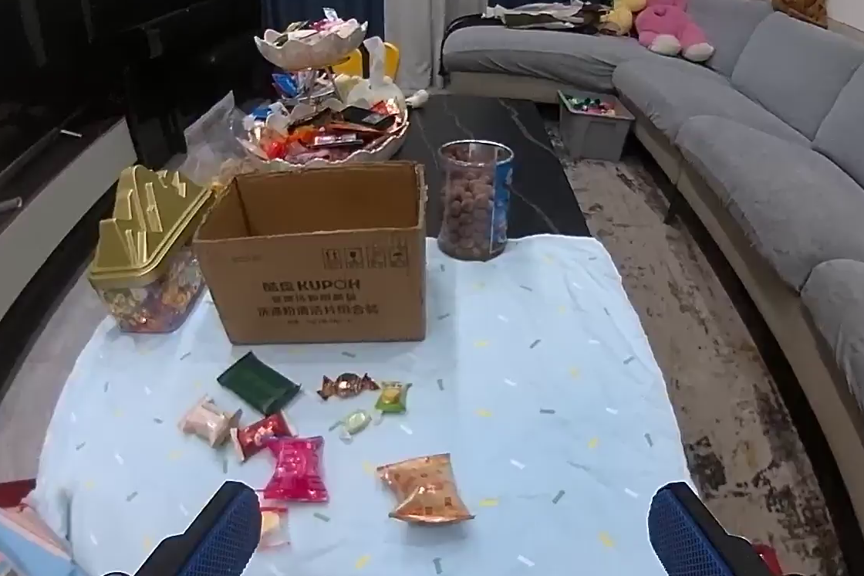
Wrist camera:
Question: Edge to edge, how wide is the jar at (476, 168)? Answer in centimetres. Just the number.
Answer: 8.5

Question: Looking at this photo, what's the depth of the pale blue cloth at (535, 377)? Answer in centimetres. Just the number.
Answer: 49.9

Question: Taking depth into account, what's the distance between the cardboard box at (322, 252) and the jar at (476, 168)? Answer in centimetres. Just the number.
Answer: 22.8

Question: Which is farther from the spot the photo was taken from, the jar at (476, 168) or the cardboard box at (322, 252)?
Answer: jar

